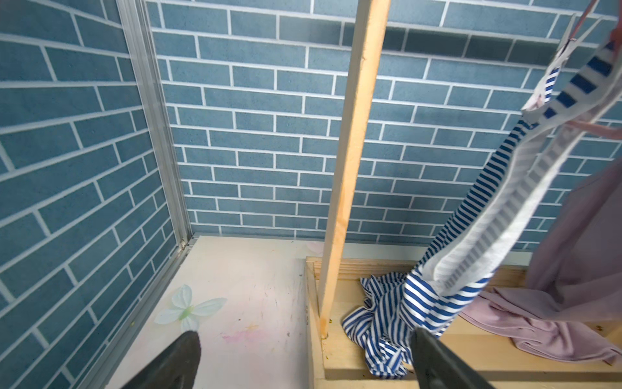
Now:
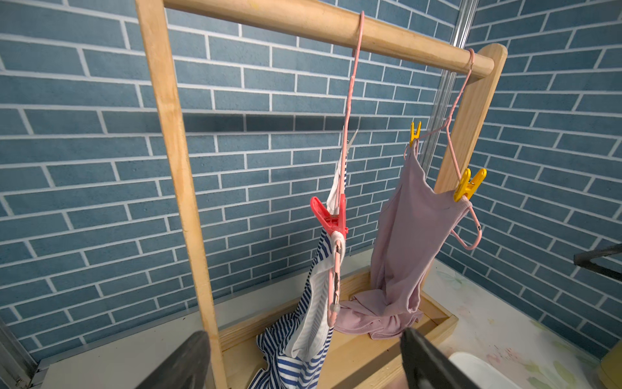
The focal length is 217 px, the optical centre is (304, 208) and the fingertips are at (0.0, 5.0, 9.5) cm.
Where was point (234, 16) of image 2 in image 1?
out of view
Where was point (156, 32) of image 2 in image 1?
out of view
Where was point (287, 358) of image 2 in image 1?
[419, 284]
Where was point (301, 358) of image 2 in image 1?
[437, 292]
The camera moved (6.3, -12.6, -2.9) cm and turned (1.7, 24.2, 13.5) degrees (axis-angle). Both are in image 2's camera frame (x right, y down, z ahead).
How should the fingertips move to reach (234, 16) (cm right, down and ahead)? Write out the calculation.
Same point in image 1: out of view, so can't triangulate
Estimated depth ≈ 17.2 cm
Right of the camera ≈ -5.5 cm
Down from the camera ≈ -14.2 cm
From the fingertips = (right, down, depth) - fingertips = (-5.5, -14.2, 17.2) - (0.0, 5.0, 9.5) = (-5.5, -19.2, 7.7) cm
If I closed now, would that point be between the fingertips? no
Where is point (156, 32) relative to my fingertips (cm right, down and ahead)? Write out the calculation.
Same point in image 1: out of view, so can't triangulate
Estimated depth ≈ 14.3 cm
Right of the camera ≈ -9.7 cm
Down from the camera ≈ -10.8 cm
From the fingertips = (right, down, depth) - fingertips = (-9.7, -10.8, 14.3) - (0.0, 5.0, 9.5) = (-9.7, -15.8, 4.8) cm
If I closed now, would that point be between the fingertips? no
